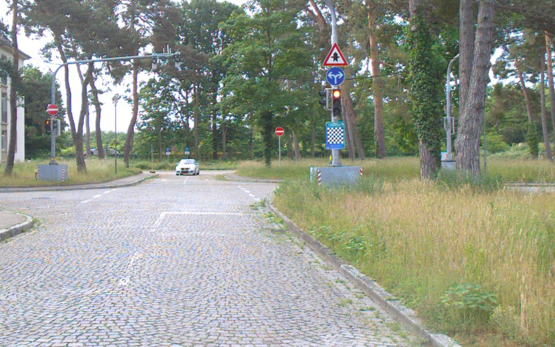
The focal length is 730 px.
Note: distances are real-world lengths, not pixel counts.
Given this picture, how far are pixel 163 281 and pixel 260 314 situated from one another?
2.13 meters

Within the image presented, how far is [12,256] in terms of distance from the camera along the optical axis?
11.7 m

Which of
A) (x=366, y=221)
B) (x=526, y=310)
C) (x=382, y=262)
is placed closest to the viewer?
(x=526, y=310)

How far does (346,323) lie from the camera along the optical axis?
724 centimetres

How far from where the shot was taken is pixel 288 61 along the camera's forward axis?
53975 mm

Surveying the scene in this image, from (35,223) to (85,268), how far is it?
28.2ft

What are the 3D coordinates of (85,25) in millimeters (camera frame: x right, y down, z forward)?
(-11880, -8739, 44409)

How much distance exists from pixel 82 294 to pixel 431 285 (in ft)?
12.5

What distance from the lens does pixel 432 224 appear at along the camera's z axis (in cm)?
843

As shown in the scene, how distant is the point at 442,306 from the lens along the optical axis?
7.03m

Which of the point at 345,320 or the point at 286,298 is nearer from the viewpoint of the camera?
the point at 345,320

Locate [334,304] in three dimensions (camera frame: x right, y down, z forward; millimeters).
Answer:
(624, 1365, 8162)

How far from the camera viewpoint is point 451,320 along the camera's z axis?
6.94 metres

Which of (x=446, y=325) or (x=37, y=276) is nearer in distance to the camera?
(x=446, y=325)

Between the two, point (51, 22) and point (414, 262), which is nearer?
point (414, 262)

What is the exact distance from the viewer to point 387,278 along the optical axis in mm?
9008

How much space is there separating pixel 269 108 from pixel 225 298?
43.0 m

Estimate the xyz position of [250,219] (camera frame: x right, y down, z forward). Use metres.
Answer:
(-0.69, 1.09, 18.47)

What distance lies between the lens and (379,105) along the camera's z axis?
47956mm

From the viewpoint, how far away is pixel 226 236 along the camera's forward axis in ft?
46.6

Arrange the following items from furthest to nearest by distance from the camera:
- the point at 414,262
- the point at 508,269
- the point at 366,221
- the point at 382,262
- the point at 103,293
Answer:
the point at 366,221, the point at 382,262, the point at 414,262, the point at 103,293, the point at 508,269

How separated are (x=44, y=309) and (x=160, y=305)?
1.19 metres

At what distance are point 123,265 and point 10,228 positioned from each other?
597 cm
